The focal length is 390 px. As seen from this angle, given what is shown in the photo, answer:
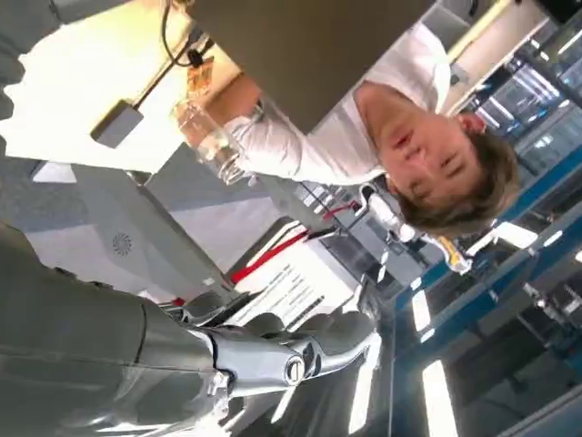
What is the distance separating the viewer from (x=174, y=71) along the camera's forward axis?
22.48 inches

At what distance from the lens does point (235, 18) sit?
44.6 centimetres

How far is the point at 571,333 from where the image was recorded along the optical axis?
208.5cm

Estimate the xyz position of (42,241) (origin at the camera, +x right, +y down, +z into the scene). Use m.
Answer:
(-1.390, 0.129, 2.107)

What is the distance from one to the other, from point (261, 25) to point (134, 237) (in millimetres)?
1343

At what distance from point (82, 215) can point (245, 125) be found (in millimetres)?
1883

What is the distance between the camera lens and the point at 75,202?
2062 millimetres

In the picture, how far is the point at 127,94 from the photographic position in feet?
1.75

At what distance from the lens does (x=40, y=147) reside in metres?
0.48

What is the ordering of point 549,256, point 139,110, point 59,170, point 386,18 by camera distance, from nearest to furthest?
point 386,18, point 139,110, point 59,170, point 549,256

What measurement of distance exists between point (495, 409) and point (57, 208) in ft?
11.39

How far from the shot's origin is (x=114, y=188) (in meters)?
1.67

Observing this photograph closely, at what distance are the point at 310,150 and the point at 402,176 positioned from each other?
0.17 metres

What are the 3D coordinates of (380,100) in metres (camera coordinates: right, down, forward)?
(0.154, -0.204, 0.691)

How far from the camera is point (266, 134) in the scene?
71.9cm

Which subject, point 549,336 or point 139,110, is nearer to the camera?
point 139,110

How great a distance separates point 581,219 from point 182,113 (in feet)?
13.74

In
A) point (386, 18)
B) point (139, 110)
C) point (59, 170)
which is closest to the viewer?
point (386, 18)

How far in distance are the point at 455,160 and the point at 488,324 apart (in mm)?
3787

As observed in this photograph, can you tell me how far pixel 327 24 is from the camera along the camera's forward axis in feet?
1.29

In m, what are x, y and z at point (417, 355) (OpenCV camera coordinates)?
(1.258, 1.364, 3.973)

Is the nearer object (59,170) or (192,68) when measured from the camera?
(192,68)

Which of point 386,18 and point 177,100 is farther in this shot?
point 177,100
